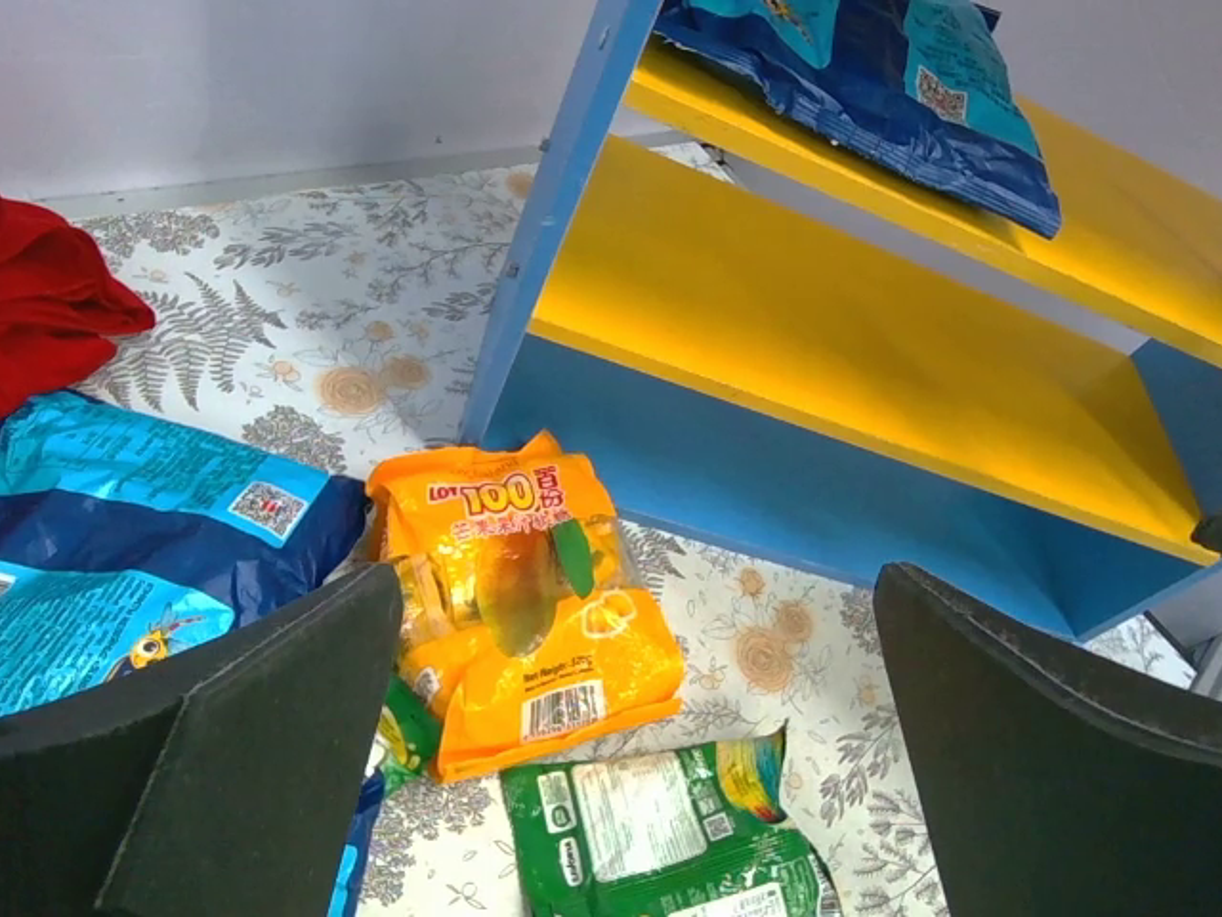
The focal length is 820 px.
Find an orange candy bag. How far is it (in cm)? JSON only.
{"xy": [539, 663], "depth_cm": 39.5}
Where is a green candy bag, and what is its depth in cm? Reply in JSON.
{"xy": [657, 835], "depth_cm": 40.9}
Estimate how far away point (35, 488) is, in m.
0.372
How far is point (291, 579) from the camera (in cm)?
38.5
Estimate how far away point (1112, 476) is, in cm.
55.3
